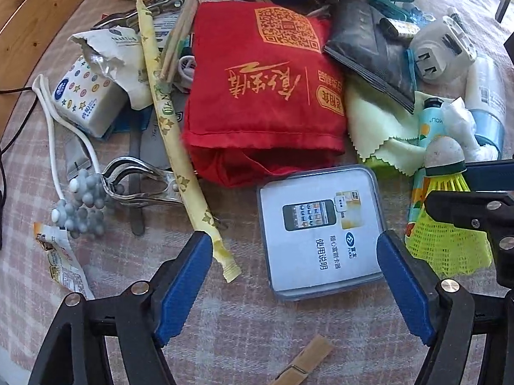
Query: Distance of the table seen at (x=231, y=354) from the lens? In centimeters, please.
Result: 11.7 cm
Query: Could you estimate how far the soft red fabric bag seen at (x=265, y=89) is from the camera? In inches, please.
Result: 4.5 in
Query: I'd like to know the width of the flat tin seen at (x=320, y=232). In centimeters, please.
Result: 6.0 cm
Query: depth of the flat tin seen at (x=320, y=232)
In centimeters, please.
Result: 12.2 cm
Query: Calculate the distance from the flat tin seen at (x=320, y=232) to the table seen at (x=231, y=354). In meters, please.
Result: 0.091 m
